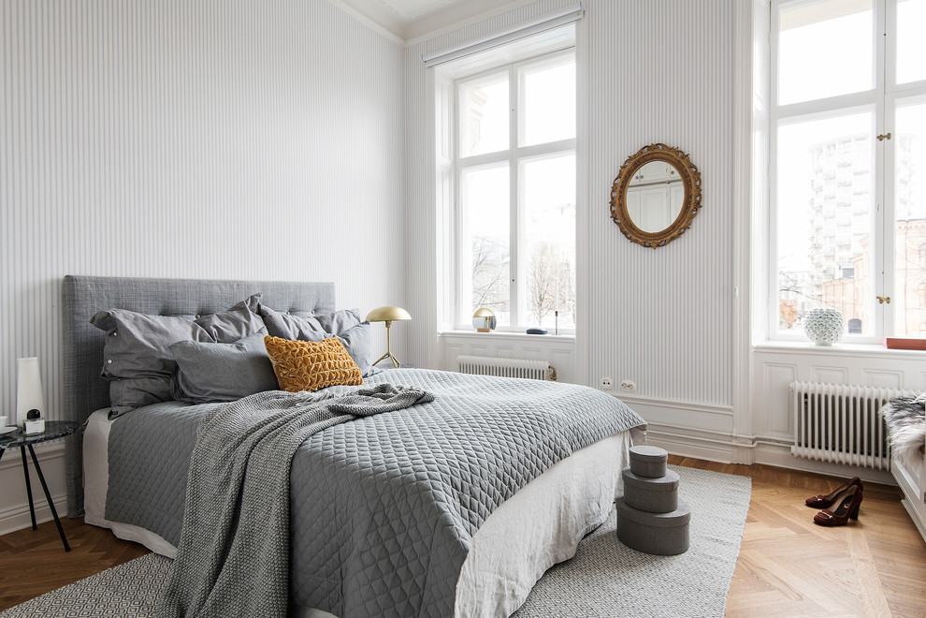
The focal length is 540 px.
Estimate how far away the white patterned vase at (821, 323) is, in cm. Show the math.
Edge pixels: (803, 325), (844, 325)
True size ≈ 23.9 cm
Size in pixels = 844 - 803 = 41 px
Distance from the camera = focal length × true size / size in pixels = 540 × 23.9 / 41 = 314.8 cm
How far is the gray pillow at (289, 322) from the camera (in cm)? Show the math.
Edge pixels: (262, 319), (328, 335)
True size ≈ 37.1 cm
Size in pixels = √((328 - 262)² + (335 - 319)²) = 68 px
Distance from the camera = focal length × true size / size in pixels = 540 × 37.1 / 68 = 294.6 cm
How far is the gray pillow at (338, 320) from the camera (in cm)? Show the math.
Edge pixels: (321, 326), (360, 316)
True size ≈ 24.7 cm
Size in pixels = √((360 - 321)² + (326 - 316)²) = 40 px
Distance from the camera = focal length × true size / size in pixels = 540 × 24.7 / 40 = 333.4 cm
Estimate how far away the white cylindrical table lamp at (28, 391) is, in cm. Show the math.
Edge pixels: (31, 357), (31, 435)
True size ≈ 32.7 cm
Size in pixels = 435 - 357 = 78 px
Distance from the camera = focal length × true size / size in pixels = 540 × 32.7 / 78 = 226.4 cm
